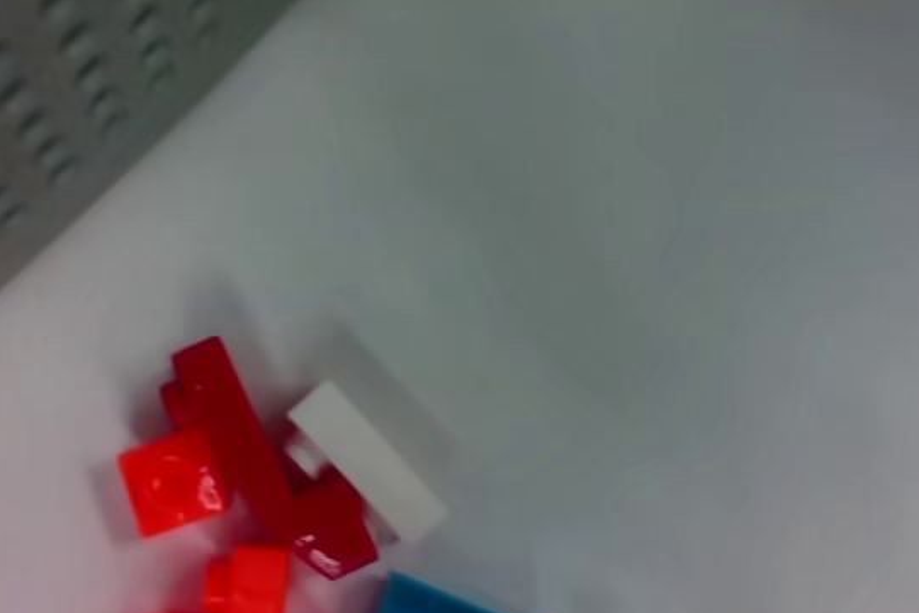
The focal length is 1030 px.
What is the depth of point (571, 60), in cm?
20.8
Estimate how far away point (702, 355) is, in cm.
20.3
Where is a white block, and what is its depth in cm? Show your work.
Position in the image: (327, 418)
Opposite edges: (308, 397), (430, 530)
Size in pixels = sqrt((430 - 308)**2 + (530 - 397)**2) = 180 px
Real size ~ 3.1 cm
Distance from the camera = focal length * real size / size in pixels = 1030 * 3.1 / 180 = 17.7 cm
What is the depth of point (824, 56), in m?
0.216
